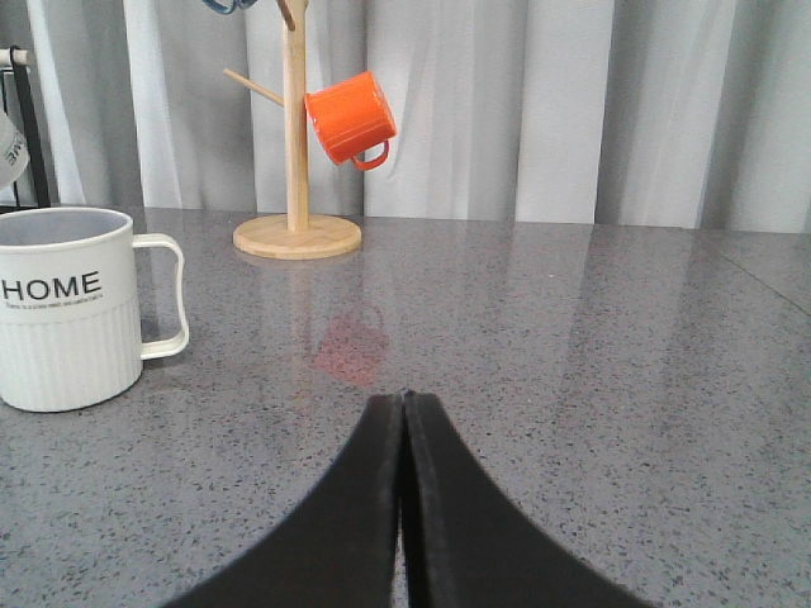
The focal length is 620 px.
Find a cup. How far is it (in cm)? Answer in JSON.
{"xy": [66, 309], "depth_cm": 32.7}
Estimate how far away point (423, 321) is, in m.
0.479
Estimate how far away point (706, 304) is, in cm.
53.6
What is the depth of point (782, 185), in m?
0.735
